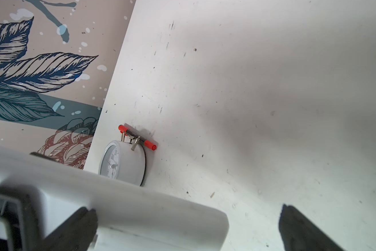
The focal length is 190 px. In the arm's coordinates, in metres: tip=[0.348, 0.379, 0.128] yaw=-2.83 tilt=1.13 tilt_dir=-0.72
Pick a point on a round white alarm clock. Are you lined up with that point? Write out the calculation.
Round white alarm clock: pixel (123, 163)
Spot straight below the gripper: (204, 213)
Error right in the picture ≈ -0.212 m
Error up in the picture ≈ 0.054 m
Picture right, in the arm's axes = (cos(yaw), sin(yaw)) = (cos(-2.83), sin(-2.83)) = (-0.952, -0.307)
Picture up, in the arm's axes = (-sin(yaw), cos(yaw)) = (0.307, -0.952)
Move = error right * picture right + error up * picture up = -0.212 * (-0.952, -0.307) + 0.054 * (0.307, -0.952) = (0.218, 0.014) m
Target = tip + move = (0.348, 0.379) + (0.218, 0.014) = (0.566, 0.393) m
Distance to move = sqrt(0.218^2 + 0.014^2) = 0.218 m
Lined up (within 0.02 m)? 0.218 >= 0.02, so no
